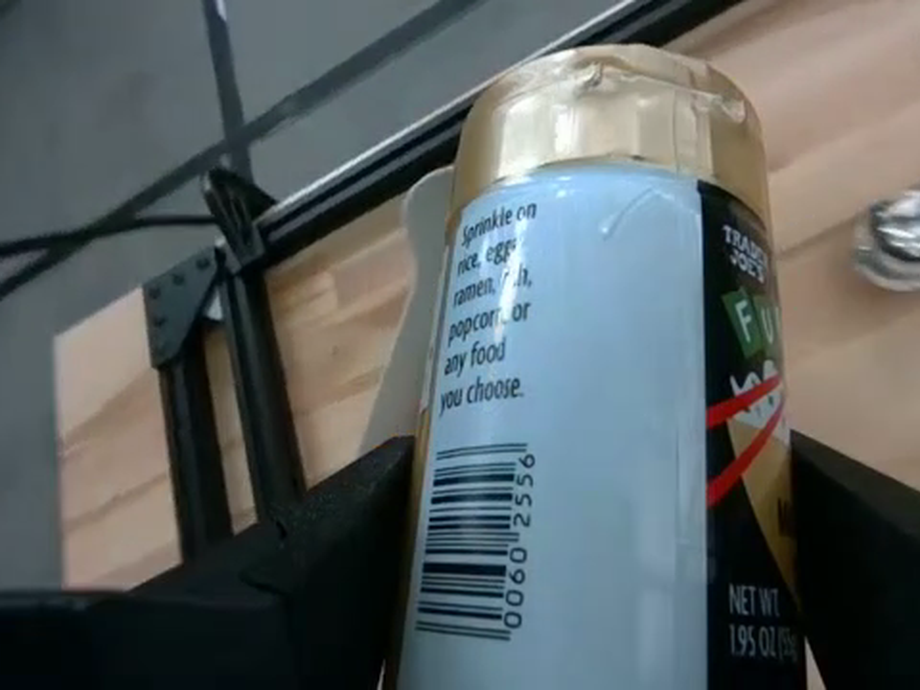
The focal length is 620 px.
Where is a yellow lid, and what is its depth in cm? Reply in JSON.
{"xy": [633, 104], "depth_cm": 9.1}
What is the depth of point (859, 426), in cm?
25.9
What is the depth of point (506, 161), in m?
0.093
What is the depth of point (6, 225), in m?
2.126
